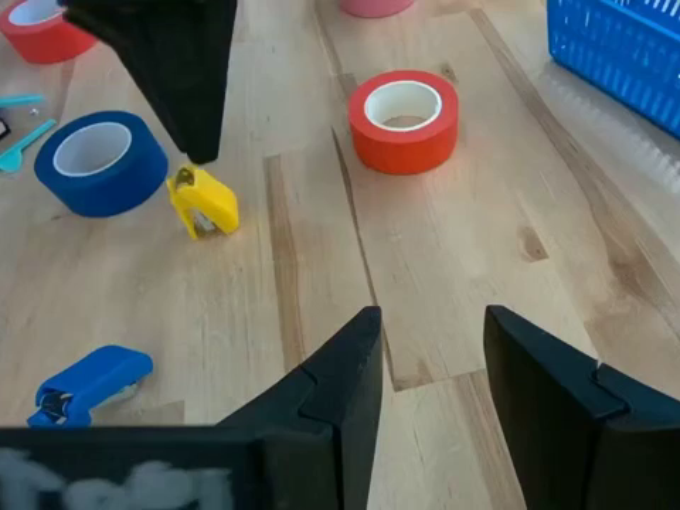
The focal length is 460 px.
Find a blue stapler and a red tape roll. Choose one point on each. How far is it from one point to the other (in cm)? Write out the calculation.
Blue stapler: at (98, 381), depth ≈ 17.2 cm
Red tape roll: at (410, 149), depth ≈ 24.1 cm
Gap across the image ≈ 15.7 cm
Depth gap = 24.1 - 17.2 = 6.9 cm
Distance = √(gap across the image² + depth gap²) = √(15.7² + 6.9²) = 17.1 cm
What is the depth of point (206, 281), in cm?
22.6
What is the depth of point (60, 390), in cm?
16.4
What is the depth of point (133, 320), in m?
0.22
